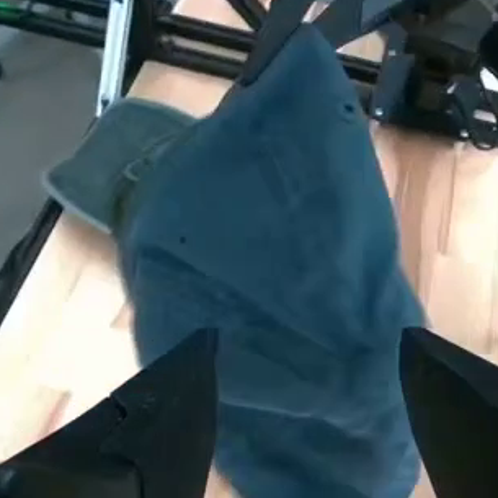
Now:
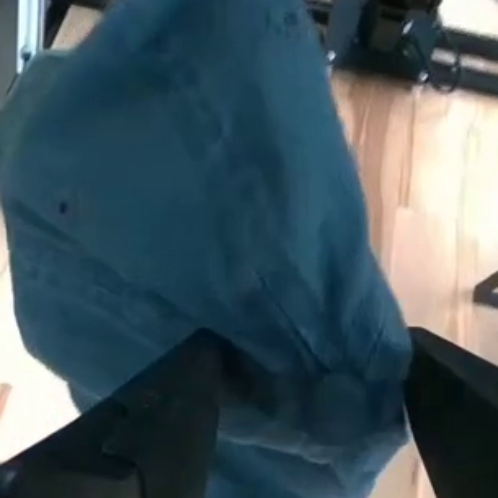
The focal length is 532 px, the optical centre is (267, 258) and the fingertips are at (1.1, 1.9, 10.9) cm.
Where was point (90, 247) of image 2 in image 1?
[200, 268]
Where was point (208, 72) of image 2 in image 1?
[291, 148]
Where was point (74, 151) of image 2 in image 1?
[192, 202]
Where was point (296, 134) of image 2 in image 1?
[350, 193]
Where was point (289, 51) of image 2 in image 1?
[347, 133]
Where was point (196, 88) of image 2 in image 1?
[283, 159]
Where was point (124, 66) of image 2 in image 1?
[233, 143]
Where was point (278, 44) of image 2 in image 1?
[340, 128]
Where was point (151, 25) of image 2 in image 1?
[253, 114]
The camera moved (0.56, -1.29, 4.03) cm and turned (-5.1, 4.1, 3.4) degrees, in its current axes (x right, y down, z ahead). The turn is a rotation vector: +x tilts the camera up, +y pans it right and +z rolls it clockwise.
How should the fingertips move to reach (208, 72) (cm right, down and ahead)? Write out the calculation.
In image 1: (291, 148)
Lens distortion: small
With the camera's turn undone = (291, 148) rotated by (5.1, -4.1, -3.4) degrees = (245, 97)
Disparity in x = 245 - 208 = 37 px
Pixels from centre = 245 - 267 = -22 px
Depth = (focal length * move right - pixels from centre * move ahead) / disparity = (532 * 0.56 - (-22) * 4.03) / 37 = (297.92 - (-88.66)) / 37 = 386.58 / 37 = 10.4 cm
Right of the camera = (x - centre x) * depth / focal length = (208 - 267) * 10.4 / 532 = -1.2 cm
Down from the camera = (y - centre y) * depth / focal length = (72 - 258) * 10.4 / 532 = -3.6 cm
From the fingertips = (right, down, depth) - fingertips = (-1.2, -3.6, 10.4) - (1.1, 1.9, 10.9) = (-2.3, -5.5, -0.5) cm
Is that point where the fingertips would close? no
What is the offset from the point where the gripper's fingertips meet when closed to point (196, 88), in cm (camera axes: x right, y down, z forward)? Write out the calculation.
In image 1: (283, 159)
Lens distortion: small
With the camera's turn undone = (283, 159) rotated by (5.1, -4.1, -3.4) degrees = (237, 109)
Disparity in x = 237 - 196 = 41 px
Pixels from centre = 237 - 267 = -30 px
Depth = (focal length * move right - pixels from centre * move ahead) / disparity = (532 * 0.56 - (-30) * 4.03) / 41 = (297.92 - (-120.9)) / 41 = 418.82 / 41 = 10.2 cm
Right of the camera = (x - centre x) * depth / focal length = (196 - 267) * 10.2 / 532 = -1.4 cm
Down from the camera = (y - centre y) * depth / focal length = (88 - 258) * 10.2 / 532 = -3.3 cm
From the fingertips = (right, down, depth) - fingertips = (-1.4, -3.3, 10.2) - (1.1, 1.9, 10.9) = (-2.5, -5.2, -0.7) cm
Is that point where the fingertips would close? no
